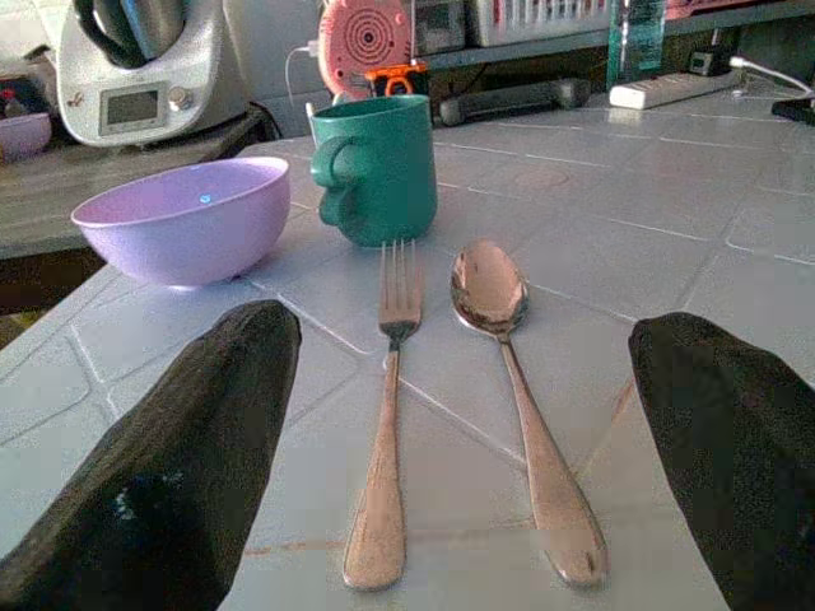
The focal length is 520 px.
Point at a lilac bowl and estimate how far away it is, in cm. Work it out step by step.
Location: (191, 225)
Edge pixels: (96, 250), (289, 201)
Apparent size = √((289 − 96)² + (250 − 201)²) = 199 px
True size ≈ 11.8 cm
Distance = focal length × true size ÷ apparent size = 520 × 11.8 ÷ 199 = 30.8 cm
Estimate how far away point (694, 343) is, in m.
0.082
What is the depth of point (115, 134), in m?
0.831
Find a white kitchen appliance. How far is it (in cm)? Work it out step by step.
Location: (187, 89)
Edge pixels: (58, 85), (236, 64)
Apparent size = √((236 − 58)² + (85 − 64)²) = 179 px
True size ≈ 29.4 cm
Distance = focal length × true size ÷ apparent size = 520 × 29.4 ÷ 179 = 85.4 cm
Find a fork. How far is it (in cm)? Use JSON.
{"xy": [375, 550], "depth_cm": 15.8}
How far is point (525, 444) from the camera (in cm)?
18.8
